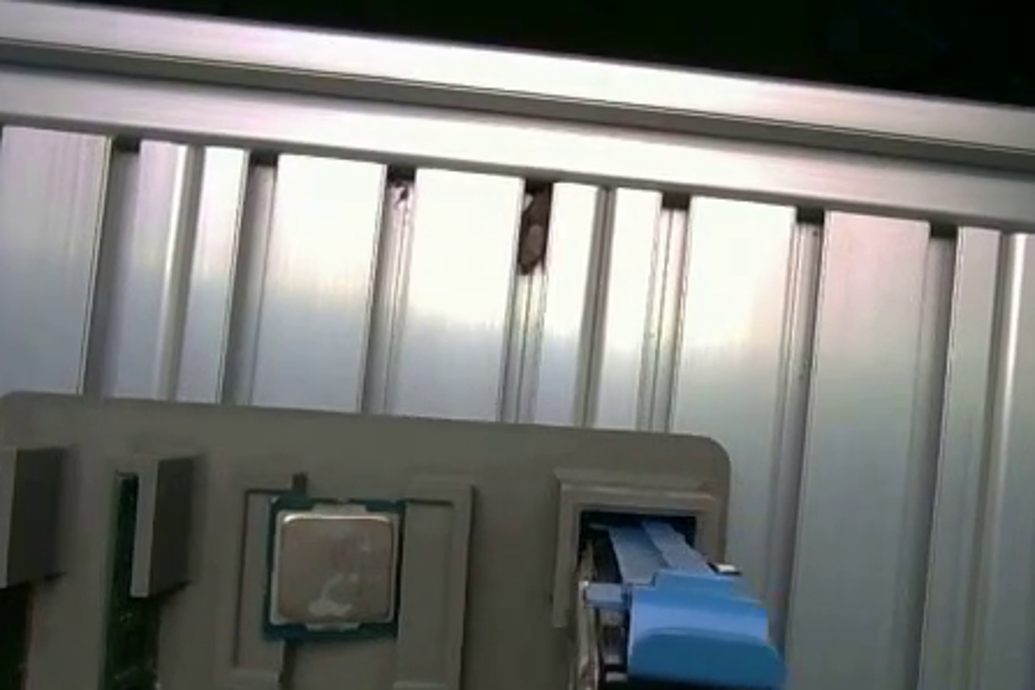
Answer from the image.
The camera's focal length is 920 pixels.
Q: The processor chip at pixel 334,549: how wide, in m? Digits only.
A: 0.032
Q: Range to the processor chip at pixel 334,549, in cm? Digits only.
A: 24.4
